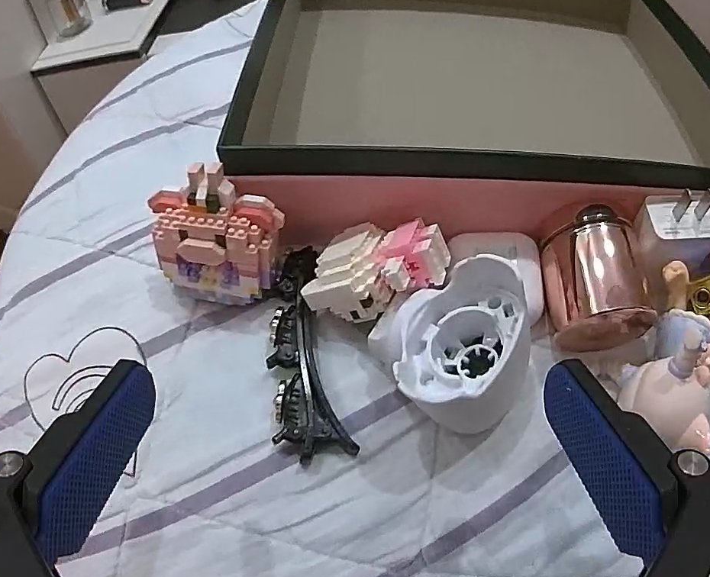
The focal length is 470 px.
<question>Please tell me the depth of the spot at pixel (367, 436) as seen from the camera.</question>
<answer>Its depth is about 17.4 centimetres.</answer>
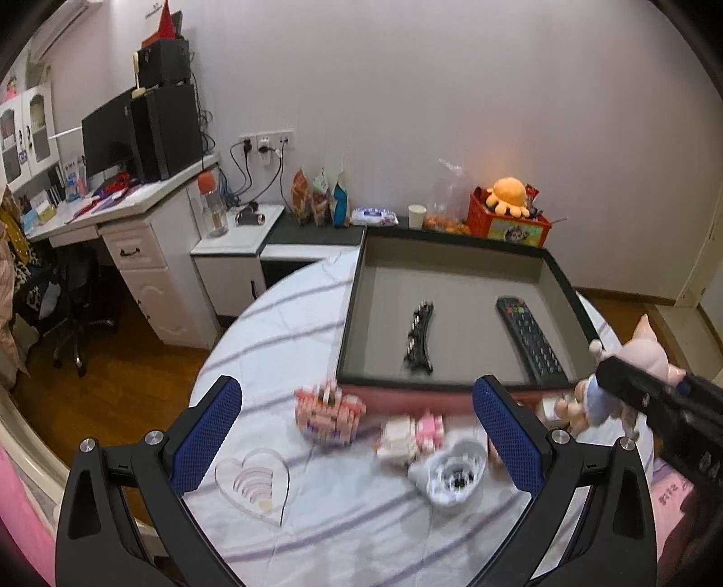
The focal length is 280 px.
<question>Please tell me the depth of the spot at pixel (343, 211) as seen from the camera.</question>
<answer>Its depth is about 107.5 centimetres.</answer>
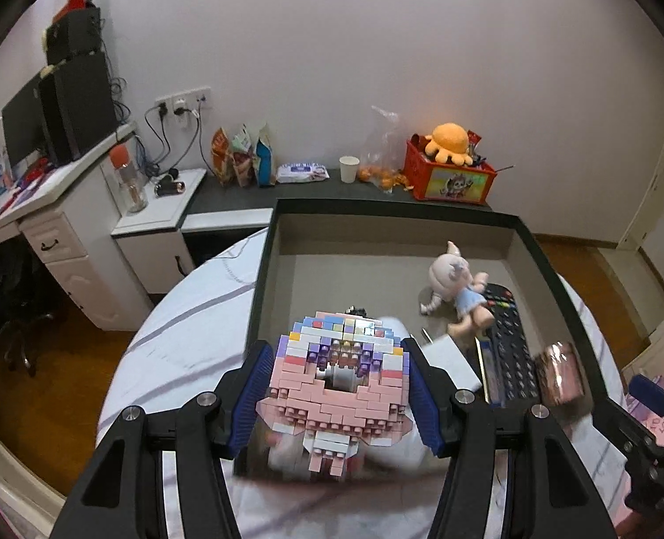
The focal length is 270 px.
<question>Please tell me the depth of the spot at pixel (140, 151) as seen from the camera.</question>
<answer>Its depth is about 86.4 centimetres.</answer>
